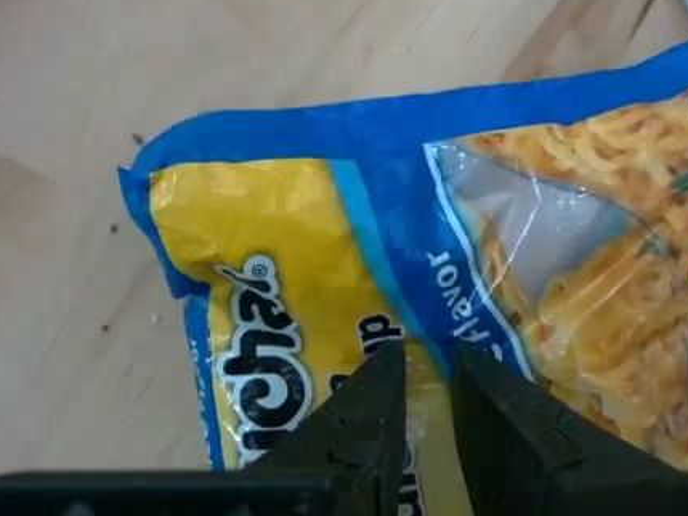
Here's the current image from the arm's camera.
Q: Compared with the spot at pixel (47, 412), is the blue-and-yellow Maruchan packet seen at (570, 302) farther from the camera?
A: No
